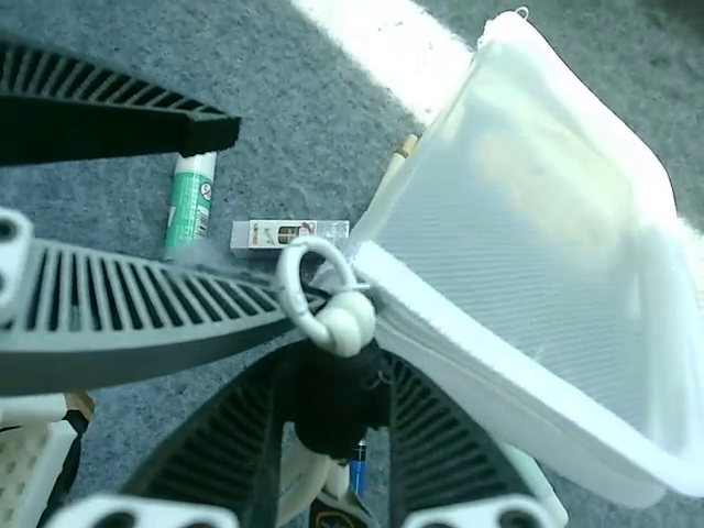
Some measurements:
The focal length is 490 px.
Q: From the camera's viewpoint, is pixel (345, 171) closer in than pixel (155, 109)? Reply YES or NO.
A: NO
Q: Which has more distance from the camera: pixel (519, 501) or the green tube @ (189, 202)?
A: The green tube @ (189, 202)
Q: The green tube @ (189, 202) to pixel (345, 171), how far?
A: About 9 cm
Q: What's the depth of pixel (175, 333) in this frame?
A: About 9 cm
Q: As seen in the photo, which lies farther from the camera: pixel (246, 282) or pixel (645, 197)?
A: Pixel (645, 197)
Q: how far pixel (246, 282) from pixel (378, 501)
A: About 16 cm
